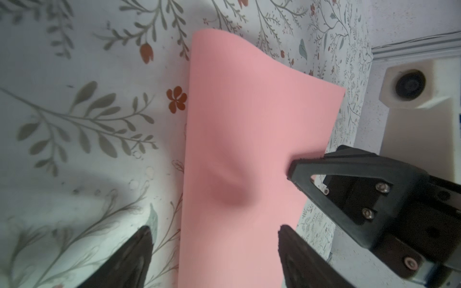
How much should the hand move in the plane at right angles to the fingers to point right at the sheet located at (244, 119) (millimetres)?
20 mm right, then 52 mm up
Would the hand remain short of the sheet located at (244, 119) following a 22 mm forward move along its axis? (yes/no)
yes
